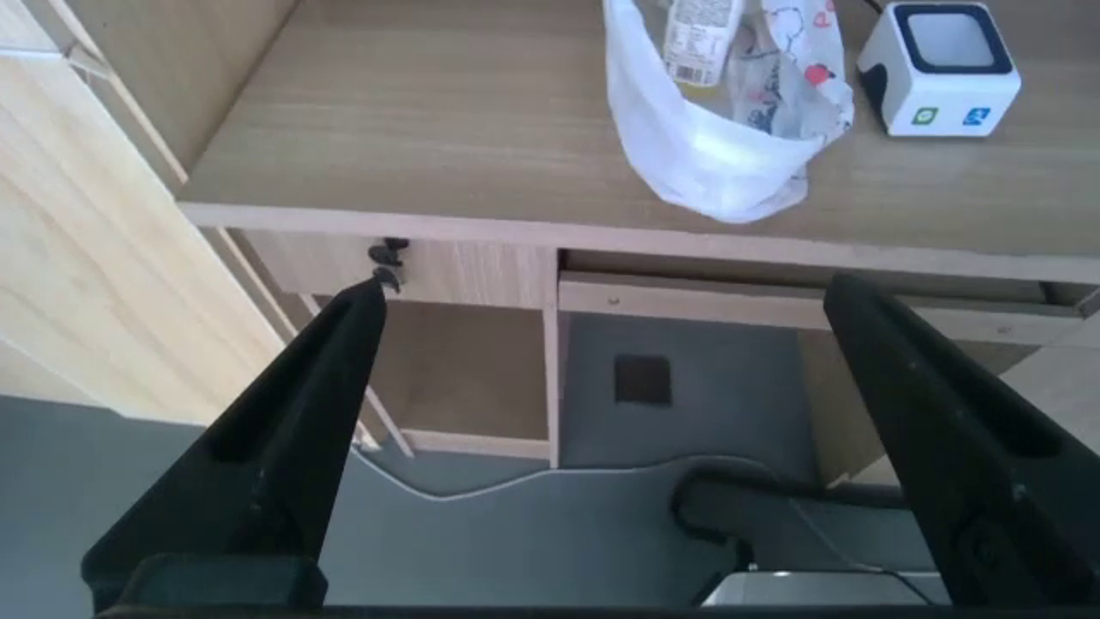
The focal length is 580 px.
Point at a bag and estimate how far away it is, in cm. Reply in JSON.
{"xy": [719, 157], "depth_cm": 38.3}
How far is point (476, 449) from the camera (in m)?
1.045
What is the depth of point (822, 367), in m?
1.069
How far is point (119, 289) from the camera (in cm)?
65.2
